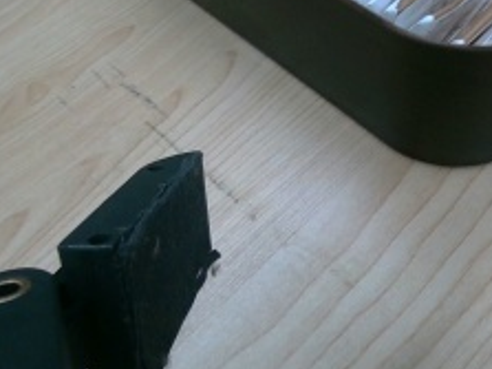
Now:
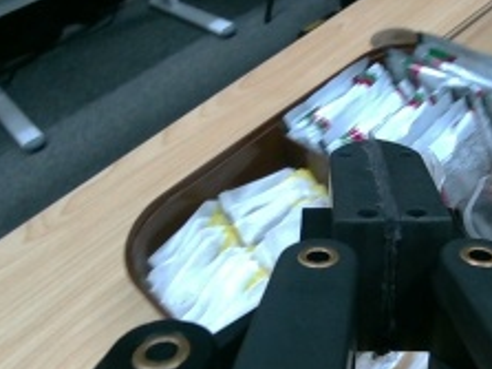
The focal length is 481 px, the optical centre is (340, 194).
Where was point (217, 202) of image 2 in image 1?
out of view
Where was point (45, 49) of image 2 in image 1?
out of view
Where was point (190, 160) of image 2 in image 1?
out of view
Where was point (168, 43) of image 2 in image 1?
out of view
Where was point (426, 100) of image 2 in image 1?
out of view
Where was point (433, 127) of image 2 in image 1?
out of view
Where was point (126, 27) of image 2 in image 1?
out of view
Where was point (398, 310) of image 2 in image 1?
moved
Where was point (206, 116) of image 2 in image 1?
out of view
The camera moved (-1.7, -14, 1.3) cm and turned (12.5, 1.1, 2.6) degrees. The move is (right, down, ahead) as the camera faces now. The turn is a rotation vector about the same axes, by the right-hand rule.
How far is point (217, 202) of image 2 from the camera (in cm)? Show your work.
Match in image 1: out of view, so can't triangulate
Depth by eye: about 29.3 cm
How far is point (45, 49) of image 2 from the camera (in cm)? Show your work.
Match in image 1: out of view, so can't triangulate
Depth by eye: about 193.9 cm
